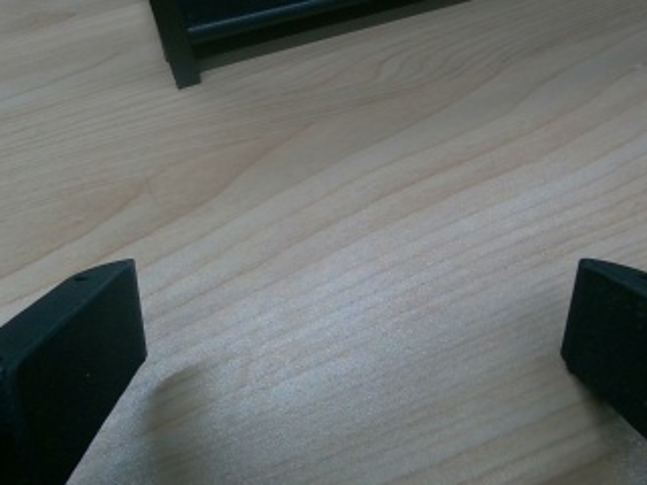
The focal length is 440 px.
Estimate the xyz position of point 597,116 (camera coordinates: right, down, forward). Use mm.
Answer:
(75, -35, 122)

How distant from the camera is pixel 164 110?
0.434 feet

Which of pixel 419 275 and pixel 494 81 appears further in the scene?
pixel 494 81

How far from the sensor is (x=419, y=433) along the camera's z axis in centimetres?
7.4

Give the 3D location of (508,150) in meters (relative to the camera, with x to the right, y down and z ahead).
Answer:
(0.048, -0.024, 0.115)

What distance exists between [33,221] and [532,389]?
0.116 meters

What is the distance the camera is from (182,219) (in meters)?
0.105

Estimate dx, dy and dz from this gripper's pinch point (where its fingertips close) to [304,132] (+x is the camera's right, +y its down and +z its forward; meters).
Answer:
(-0.012, -0.038, 0.009)

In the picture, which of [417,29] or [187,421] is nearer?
[187,421]

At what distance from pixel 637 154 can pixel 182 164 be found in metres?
0.117

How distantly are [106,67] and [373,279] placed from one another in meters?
0.124

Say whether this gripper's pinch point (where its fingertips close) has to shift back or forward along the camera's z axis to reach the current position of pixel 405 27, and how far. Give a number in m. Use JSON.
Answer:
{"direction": "forward", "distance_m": 0.043}

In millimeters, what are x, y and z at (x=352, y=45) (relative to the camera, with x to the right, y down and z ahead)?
(10, -68, 151)

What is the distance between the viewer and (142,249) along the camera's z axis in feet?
0.326

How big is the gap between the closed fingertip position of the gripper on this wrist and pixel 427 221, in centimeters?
2.4

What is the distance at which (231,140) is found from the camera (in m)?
0.122

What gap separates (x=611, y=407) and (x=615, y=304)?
16 millimetres

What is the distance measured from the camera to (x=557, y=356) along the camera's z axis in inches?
3.17

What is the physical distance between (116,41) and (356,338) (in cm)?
14.8

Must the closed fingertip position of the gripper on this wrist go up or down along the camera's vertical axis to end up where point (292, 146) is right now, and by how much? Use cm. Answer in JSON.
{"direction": "up", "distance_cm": 3.4}

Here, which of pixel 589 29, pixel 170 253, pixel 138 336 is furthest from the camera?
pixel 589 29

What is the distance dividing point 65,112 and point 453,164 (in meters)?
0.117

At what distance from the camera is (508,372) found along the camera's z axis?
0.261ft

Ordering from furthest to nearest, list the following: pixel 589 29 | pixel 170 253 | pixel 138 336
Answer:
pixel 589 29
pixel 170 253
pixel 138 336

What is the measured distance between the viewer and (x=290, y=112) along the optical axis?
0.129 meters

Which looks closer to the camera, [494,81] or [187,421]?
[187,421]

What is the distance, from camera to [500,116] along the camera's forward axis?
0.404ft
